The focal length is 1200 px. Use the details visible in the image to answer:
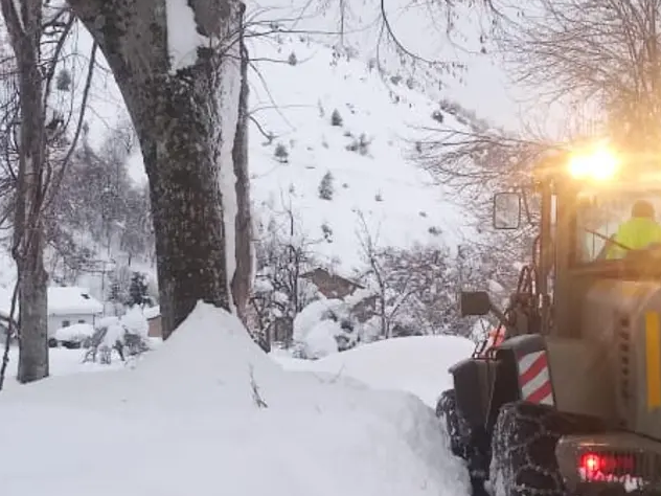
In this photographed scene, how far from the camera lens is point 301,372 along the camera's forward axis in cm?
878

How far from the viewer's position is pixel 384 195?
2391 inches

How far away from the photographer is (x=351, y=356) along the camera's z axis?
18.8 metres

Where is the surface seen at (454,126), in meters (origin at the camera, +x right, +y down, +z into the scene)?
(2.49, -2.43, 23.91)

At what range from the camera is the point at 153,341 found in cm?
3918

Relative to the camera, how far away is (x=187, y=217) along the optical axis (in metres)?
8.00

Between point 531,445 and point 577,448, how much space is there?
26.4 inches

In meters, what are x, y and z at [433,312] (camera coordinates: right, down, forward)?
(3.47, 2.15, 40.04)

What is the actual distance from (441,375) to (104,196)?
6.75 meters

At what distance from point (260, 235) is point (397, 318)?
6.33m

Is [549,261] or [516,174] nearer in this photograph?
[549,261]

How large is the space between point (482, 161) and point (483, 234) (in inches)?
354

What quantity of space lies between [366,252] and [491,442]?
1335 inches

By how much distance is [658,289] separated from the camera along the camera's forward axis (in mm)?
6578

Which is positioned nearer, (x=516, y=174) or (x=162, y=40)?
(x=162, y=40)

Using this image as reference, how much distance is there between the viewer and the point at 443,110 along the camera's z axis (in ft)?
74.9

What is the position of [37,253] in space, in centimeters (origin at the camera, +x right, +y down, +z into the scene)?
(-307, 6, 1282)

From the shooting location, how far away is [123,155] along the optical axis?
22.3 m

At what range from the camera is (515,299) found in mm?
9185

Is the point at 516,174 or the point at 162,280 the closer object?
the point at 162,280

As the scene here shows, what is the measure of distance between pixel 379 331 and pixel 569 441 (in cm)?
3220
